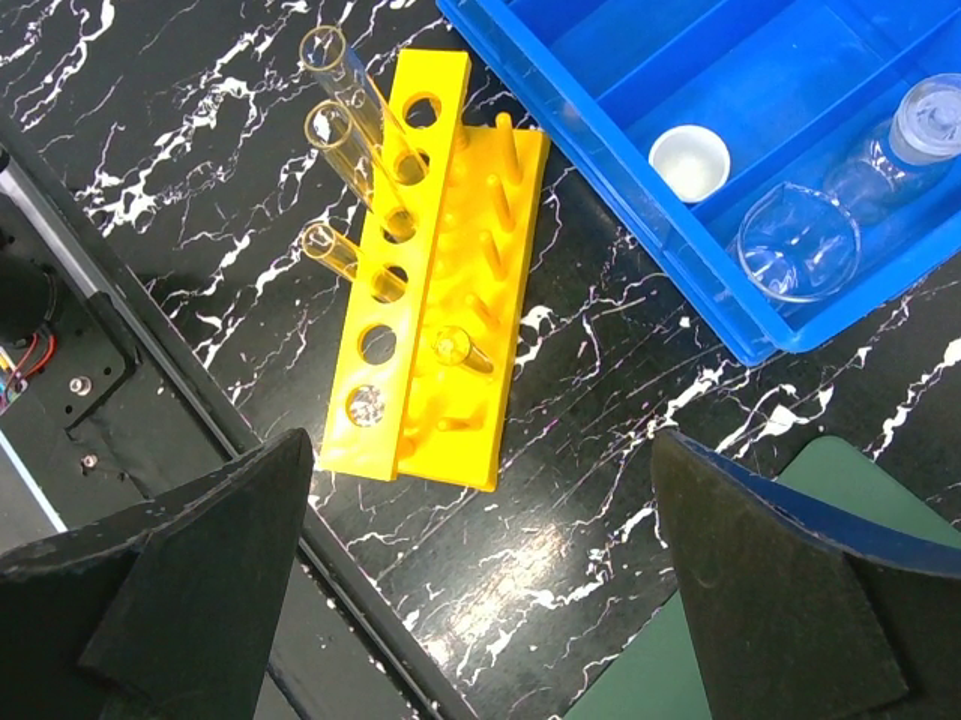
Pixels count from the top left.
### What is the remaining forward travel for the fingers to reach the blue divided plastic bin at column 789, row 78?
~29.2 cm

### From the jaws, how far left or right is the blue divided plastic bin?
19.3 cm to the right

